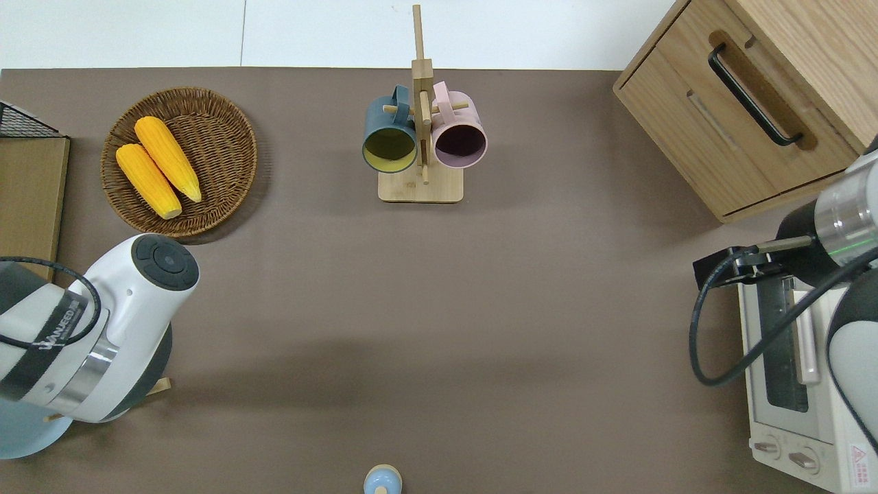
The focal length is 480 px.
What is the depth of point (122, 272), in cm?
44.6
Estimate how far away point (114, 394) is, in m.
0.424
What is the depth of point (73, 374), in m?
0.403
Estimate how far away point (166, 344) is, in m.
0.480
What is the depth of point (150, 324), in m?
0.451
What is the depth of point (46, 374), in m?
0.393
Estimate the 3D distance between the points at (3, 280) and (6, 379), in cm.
7.9
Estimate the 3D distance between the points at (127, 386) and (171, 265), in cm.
11.7
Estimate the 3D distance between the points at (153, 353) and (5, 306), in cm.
11.9
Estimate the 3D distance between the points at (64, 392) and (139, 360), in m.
0.058
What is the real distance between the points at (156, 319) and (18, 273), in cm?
11.1
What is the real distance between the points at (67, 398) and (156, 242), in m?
0.155
